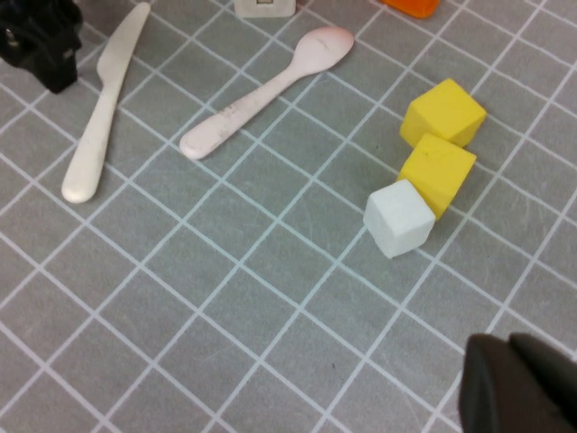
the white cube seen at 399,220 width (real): 4.1 cm
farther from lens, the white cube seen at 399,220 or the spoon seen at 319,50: the spoon
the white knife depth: 36.6 cm
